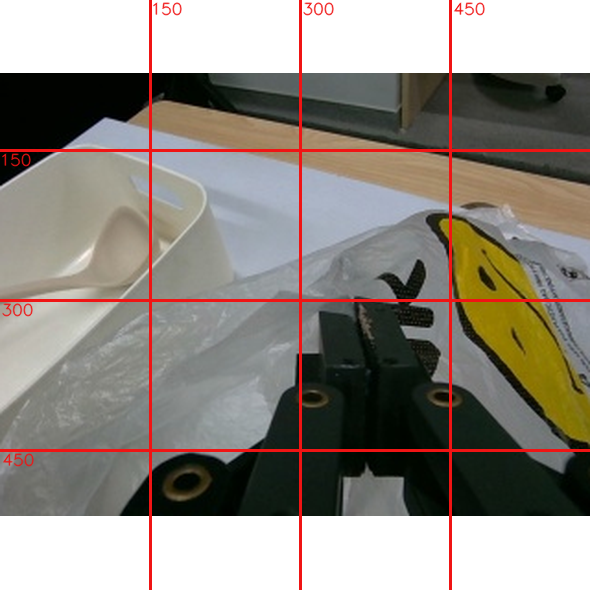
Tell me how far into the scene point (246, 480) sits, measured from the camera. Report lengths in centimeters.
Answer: 6.2 cm
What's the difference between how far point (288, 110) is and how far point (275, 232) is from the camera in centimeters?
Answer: 128.6 cm
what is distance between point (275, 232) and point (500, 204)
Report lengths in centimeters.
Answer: 22.0 cm
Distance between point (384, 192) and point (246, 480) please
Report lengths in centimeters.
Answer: 37.1 cm
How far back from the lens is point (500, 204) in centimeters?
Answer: 37.9 cm
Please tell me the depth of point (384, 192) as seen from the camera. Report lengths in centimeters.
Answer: 39.6 cm
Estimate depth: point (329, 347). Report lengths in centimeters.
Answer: 8.4 cm
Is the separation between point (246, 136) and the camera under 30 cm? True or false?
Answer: False
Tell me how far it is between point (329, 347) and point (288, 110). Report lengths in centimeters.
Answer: 177.2 cm
